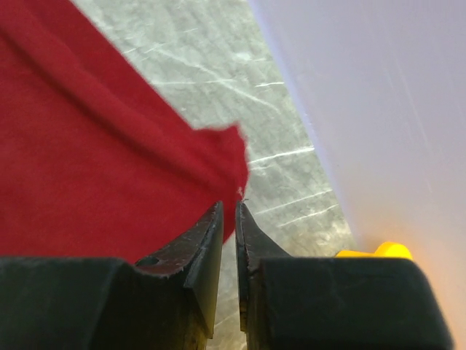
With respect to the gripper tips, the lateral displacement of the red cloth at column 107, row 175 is 3 inches left.
